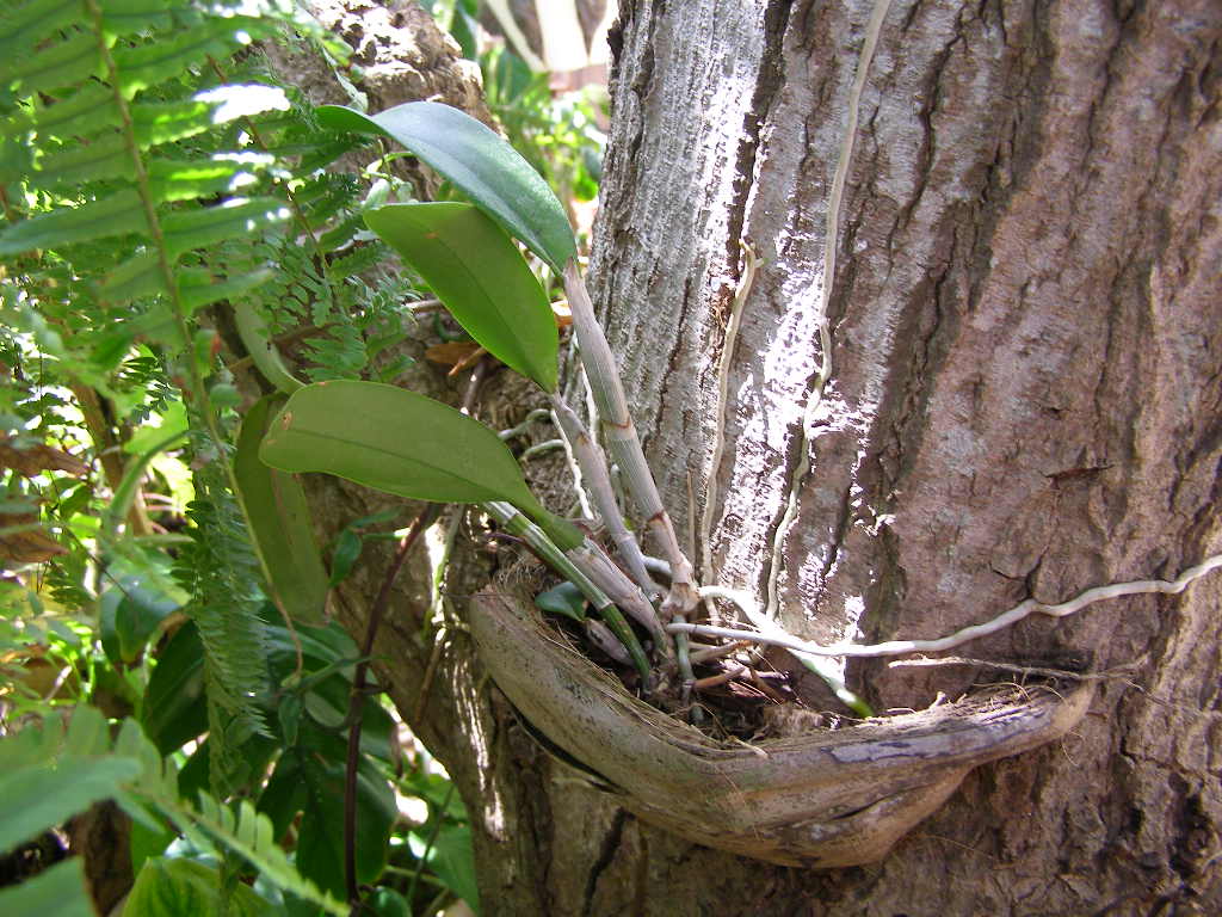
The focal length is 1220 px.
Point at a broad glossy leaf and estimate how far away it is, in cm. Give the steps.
Location: (394, 444)
Endpoints: (278, 417), (538, 503)
Apparent size = sqrt((538 - 278)^2 + (503 - 417)^2) = 274 px
Real size ≈ 11.0 cm
Distance from the camera = focal length * real size / apparent size = 1220 * 11.0 / 274 = 49.0 cm
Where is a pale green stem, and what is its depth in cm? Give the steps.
Location: (625, 439)
Endpoints: (565, 268), (687, 610)
Apparent size = sqrt((687 - 565)^2 + (610 - 268)^2) = 363 px
Real size ≈ 16.4 cm
Distance from the camera = focal length * real size / apparent size = 1220 * 16.4 / 363 = 55.1 cm
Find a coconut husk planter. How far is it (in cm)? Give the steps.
Location: (759, 776)
Endpoints: (505, 694), (1072, 727)
Apparent size = sqrt((1072 - 505)^2 + (727 - 694)^2) = 568 px
Real size ≈ 23.9 cm
Distance from the camera = focal length * real size / apparent size = 1220 * 23.9 / 568 = 51.3 cm
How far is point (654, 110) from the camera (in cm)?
60.8
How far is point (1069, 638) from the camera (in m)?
0.546
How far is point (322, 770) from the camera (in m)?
0.734
